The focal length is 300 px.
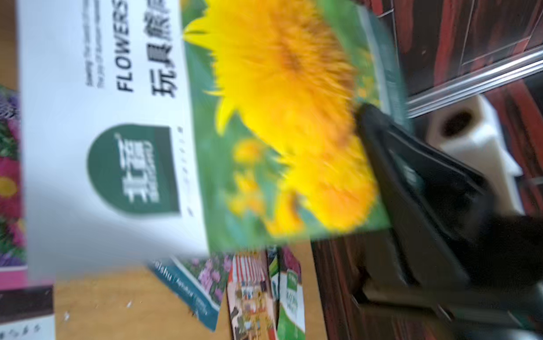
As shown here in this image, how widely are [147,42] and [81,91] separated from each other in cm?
2.6

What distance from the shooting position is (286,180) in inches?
4.29

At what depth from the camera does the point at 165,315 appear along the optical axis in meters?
0.24

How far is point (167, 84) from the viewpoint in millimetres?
89

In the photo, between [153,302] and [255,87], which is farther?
[153,302]

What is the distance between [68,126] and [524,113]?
2.575 feet

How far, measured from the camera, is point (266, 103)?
112 millimetres

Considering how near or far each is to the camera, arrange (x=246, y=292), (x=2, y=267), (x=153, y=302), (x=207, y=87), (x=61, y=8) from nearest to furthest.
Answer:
(x=61, y=8)
(x=207, y=87)
(x=2, y=267)
(x=153, y=302)
(x=246, y=292)

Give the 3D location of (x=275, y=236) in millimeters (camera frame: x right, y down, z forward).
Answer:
(1, 22, 102)

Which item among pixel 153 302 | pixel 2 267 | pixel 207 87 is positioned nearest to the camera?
pixel 207 87

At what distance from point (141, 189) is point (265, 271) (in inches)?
15.06

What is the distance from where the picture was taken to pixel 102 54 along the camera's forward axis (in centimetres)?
8.0

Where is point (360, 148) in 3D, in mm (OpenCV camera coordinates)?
(40, -8, 141)

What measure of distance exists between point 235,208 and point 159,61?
4.8 centimetres

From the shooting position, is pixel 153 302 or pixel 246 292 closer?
pixel 153 302

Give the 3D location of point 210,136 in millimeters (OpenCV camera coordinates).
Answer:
(-20, -10, 94)

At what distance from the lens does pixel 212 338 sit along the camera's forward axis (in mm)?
285

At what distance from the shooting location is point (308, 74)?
131mm

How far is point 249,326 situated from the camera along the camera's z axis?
351 millimetres

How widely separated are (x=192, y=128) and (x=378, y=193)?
9.0 centimetres

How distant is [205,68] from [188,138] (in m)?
0.03

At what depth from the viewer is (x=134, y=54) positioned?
0.09 metres

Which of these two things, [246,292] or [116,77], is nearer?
[116,77]
